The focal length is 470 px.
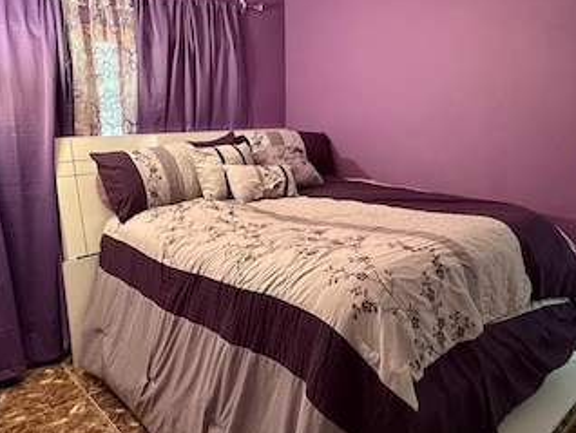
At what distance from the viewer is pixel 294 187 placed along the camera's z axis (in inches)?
109

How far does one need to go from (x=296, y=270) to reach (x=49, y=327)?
1.90 m

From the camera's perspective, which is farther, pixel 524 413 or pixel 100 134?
pixel 100 134

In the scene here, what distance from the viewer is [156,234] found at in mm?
2186

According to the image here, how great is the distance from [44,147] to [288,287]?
187 cm

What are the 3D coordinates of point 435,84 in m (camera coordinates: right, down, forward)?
(0.90, -0.81, 2.77)

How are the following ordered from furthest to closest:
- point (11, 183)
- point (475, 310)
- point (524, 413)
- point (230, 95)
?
1. point (230, 95)
2. point (11, 183)
3. point (524, 413)
4. point (475, 310)

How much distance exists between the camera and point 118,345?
232cm

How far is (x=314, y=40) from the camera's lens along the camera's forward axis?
3.49m

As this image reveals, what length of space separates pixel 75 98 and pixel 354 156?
184cm

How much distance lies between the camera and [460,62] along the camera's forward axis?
2630 mm

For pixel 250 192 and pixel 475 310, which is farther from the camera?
pixel 250 192

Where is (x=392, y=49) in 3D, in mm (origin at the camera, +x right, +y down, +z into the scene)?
(680, -1087, 2970)

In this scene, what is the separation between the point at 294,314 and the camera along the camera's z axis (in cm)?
140

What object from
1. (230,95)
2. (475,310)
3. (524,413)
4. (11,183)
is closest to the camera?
(475,310)

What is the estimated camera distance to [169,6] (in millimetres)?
2994

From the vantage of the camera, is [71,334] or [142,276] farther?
[71,334]

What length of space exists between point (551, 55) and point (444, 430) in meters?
1.90

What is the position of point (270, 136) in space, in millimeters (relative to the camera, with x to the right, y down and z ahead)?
(-108, -539, 3106)

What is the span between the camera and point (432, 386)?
138cm

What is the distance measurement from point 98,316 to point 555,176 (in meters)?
2.46

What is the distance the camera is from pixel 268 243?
180 centimetres

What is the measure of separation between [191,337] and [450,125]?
191 centimetres
